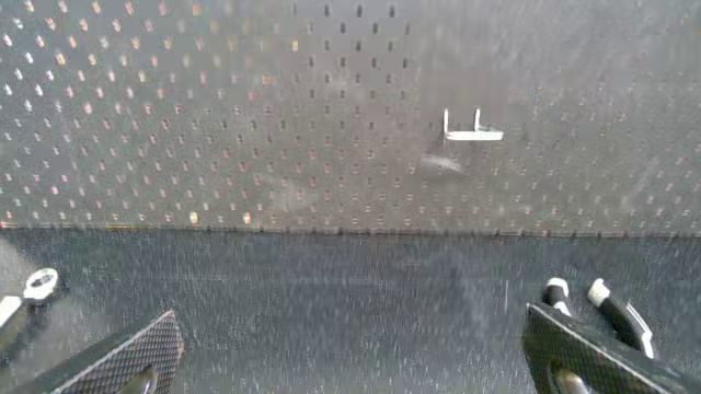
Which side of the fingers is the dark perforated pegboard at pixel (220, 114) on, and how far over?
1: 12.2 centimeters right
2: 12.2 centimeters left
2: 12.2 centimeters left

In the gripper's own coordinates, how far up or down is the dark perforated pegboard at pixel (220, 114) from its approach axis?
0.2 centimeters up

